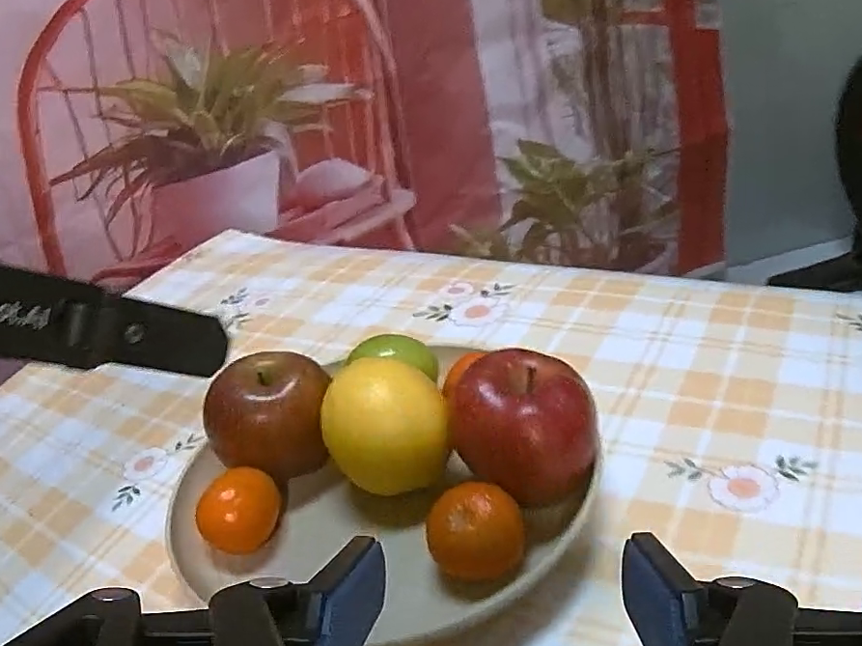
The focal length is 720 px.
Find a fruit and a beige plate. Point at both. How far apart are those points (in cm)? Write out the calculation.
Fruit: pixel (523, 413), depth ≈ 27.7 cm
Beige plate: pixel (324, 514), depth ≈ 31.9 cm
Difference across the image ≈ 10.2 cm
Depth difference = 31.9 − 27.7 = 4.2 cm
Straight-line distance = √(difference across the image² + depth difference²) = √(10.2² + 4.2²) = 11.0 cm
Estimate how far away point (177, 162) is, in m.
0.664
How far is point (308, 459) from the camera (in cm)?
32.5
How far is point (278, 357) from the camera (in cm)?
33.1
